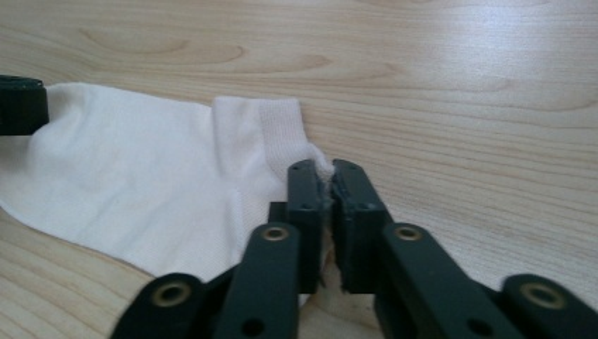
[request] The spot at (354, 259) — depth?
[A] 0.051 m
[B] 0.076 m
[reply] B
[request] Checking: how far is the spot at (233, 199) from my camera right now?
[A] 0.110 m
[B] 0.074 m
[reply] A
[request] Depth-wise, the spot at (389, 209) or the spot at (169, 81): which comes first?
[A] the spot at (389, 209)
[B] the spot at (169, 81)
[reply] A
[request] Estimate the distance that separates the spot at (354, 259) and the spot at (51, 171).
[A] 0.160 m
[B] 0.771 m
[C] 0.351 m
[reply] A
